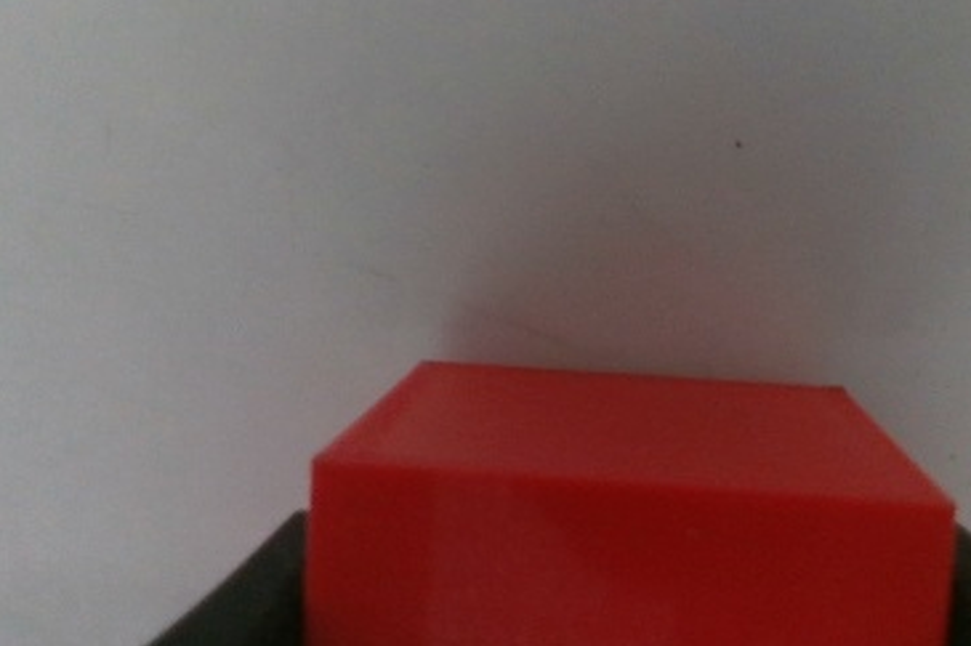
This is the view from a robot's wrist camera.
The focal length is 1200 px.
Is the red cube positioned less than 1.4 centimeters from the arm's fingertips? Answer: no
